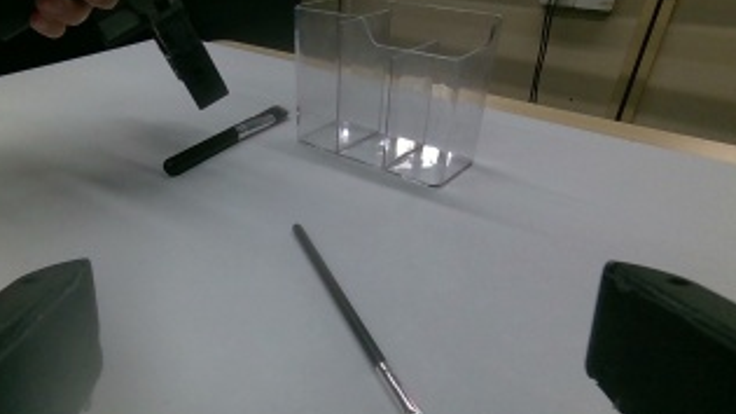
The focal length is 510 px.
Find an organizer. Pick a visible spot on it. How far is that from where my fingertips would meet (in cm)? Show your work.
Where the fingertips would meet: at (335, 271), depth ~ 11.2 cm
Organizer: at (393, 57), depth ~ 31.2 cm
Ahead = object depth - fingertip depth = 31.2 - 11.2 = 20.0 cm
Right of the fingertips ~ 5.2 cm
Down from the fingertips ~ -12.0 cm
Straight-line distance = sqrt(ahead**2 + right**2 + down**2) = sqrt(20.0**2 + 5.2**2 + (-12.0)**2) = 23.9 cm
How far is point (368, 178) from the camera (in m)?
0.351
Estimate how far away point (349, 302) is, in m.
0.240
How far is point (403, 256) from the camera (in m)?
0.275
